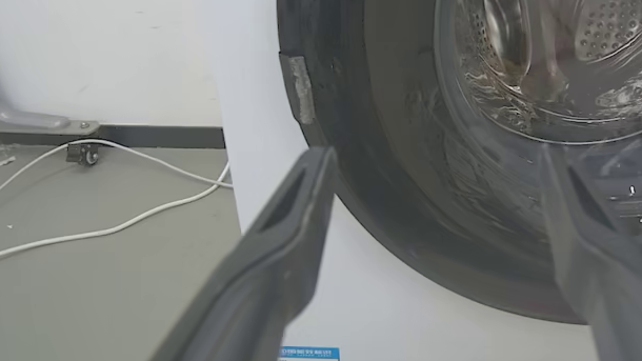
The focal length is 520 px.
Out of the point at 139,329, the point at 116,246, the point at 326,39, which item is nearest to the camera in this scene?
the point at 326,39

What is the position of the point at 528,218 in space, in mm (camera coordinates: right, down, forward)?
(161, 32, 386)

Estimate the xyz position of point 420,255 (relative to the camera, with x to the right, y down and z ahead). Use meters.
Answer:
(0.077, 0.059, 0.404)

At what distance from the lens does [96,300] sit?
86.5cm

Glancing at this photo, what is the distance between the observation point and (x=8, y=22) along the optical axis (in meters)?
1.066

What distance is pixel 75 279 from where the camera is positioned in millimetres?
909

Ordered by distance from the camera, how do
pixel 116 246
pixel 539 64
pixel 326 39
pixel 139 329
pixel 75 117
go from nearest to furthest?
pixel 326 39 < pixel 539 64 < pixel 139 329 < pixel 116 246 < pixel 75 117

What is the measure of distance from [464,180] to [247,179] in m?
0.170

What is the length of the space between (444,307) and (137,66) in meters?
0.834

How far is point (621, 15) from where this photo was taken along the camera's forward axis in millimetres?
344

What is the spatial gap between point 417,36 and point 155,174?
891mm

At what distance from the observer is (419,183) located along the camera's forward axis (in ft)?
1.223

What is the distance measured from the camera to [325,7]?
1.014 feet

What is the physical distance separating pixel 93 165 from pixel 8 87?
21.9 centimetres

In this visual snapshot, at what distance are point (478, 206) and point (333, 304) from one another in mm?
185

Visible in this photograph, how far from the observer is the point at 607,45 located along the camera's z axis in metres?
0.360

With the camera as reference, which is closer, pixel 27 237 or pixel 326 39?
pixel 326 39

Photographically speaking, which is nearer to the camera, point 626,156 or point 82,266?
point 626,156

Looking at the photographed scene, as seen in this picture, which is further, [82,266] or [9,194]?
[9,194]

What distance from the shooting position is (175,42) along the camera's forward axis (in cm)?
104.4

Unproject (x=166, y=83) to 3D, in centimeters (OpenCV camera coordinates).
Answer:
(-29.9, -19.5, 110.3)

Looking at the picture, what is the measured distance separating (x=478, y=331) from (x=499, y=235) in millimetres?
152

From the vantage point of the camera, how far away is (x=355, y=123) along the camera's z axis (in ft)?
1.145
